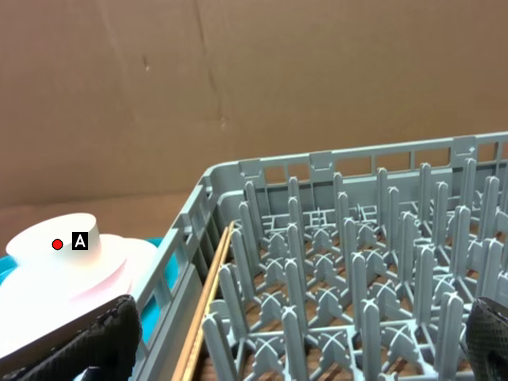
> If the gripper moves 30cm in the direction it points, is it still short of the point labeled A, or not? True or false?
False
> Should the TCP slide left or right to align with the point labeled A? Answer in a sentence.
Aligning the TCP with the point labeled A requires a shift to the left.
